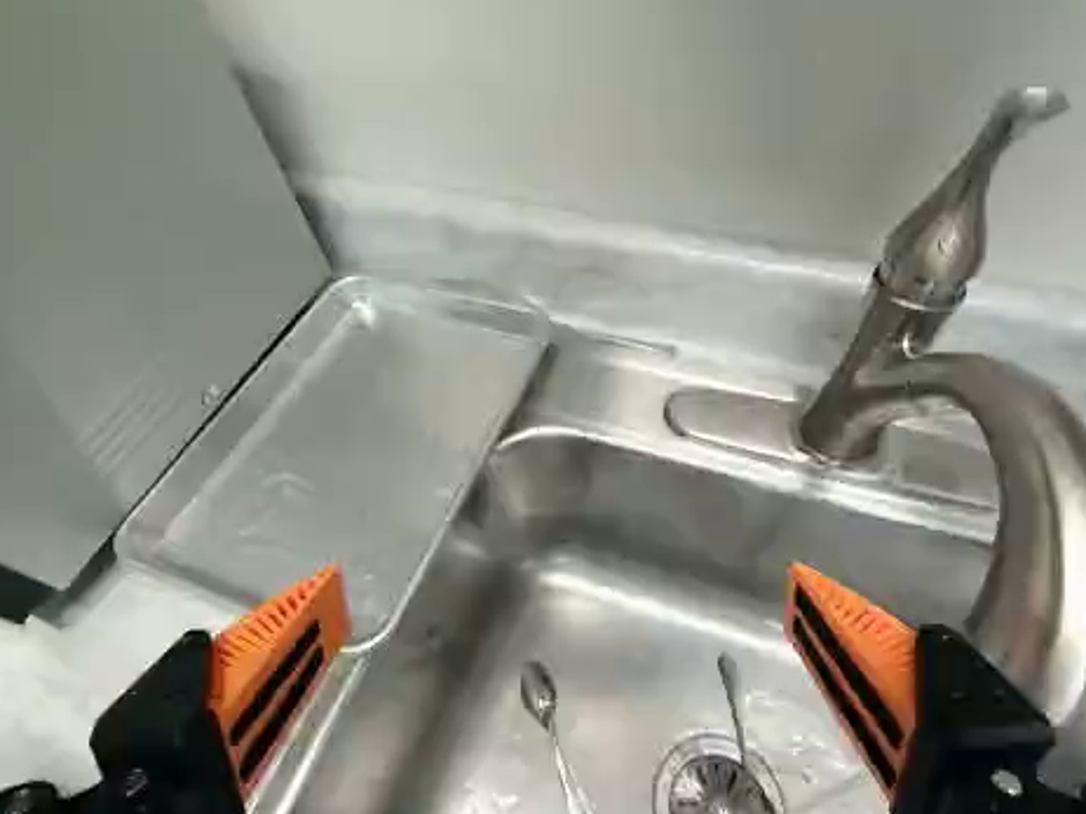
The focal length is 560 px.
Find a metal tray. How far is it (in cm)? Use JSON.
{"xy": [343, 456], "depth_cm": 46.4}
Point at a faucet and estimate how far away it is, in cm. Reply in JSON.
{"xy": [1059, 620], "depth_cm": 17.9}
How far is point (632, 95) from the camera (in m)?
0.384
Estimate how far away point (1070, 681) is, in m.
0.177
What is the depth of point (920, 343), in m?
0.317
